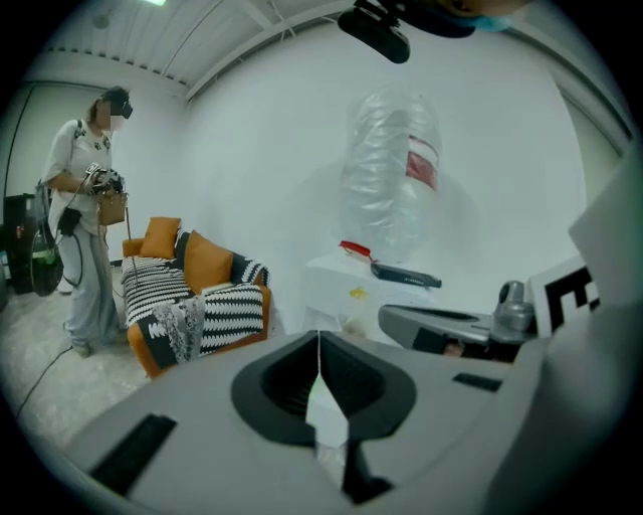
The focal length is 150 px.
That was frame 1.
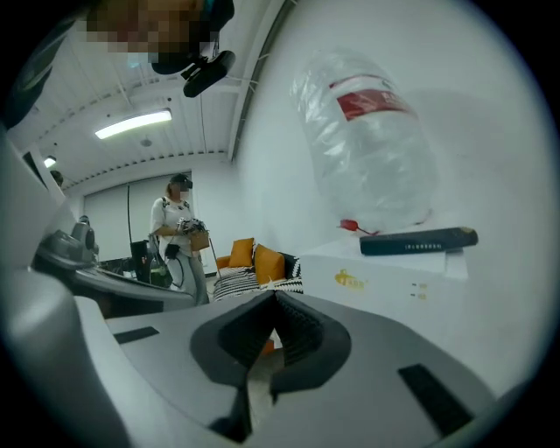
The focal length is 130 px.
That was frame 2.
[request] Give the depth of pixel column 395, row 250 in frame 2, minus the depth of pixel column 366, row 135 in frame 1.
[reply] -13.9 cm.
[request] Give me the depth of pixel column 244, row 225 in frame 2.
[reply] 280.7 cm.
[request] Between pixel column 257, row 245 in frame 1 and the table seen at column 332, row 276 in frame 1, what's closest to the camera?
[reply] The table seen at column 332, row 276 in frame 1.
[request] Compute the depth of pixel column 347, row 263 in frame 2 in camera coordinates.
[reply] 18.6 cm.
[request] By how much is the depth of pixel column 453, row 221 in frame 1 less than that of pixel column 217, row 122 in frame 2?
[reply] 142.2 cm.
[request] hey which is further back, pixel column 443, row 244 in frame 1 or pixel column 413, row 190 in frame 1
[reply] Pixel column 443, row 244 in frame 1.
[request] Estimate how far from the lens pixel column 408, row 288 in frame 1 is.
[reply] 27.3 cm.
